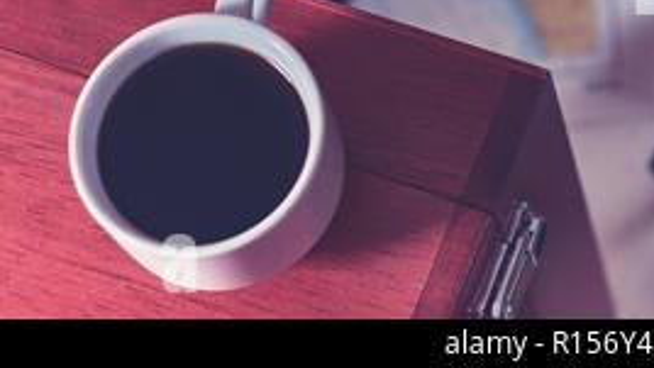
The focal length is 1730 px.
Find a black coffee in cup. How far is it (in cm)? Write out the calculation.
Pixel: (201, 142)
Edges: (108, 191), (298, 96)
Apparent span = √((298 − 108)² + (191 − 96)²) = 212 px
Physical span ≈ 6.2 cm
Distance from the camera = focal length × physical span ÷ apparent span = 1730 × 6.2 ÷ 212 = 50.6 cm
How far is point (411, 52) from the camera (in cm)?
55.4
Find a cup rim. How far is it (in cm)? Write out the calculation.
Pixel: (130, 67)
Edges: (71, 174), (308, 69)
Apparent span = √((308 − 71)² + (174 − 69)²) = 259 px
Physical span ≈ 7.5 cm
Distance from the camera = focal length × physical span ÷ apparent span = 1730 × 7.5 ÷ 259 = 50.1 cm
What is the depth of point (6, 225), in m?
0.534
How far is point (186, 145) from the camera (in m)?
0.508
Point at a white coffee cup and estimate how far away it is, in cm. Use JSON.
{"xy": [289, 213], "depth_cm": 49.7}
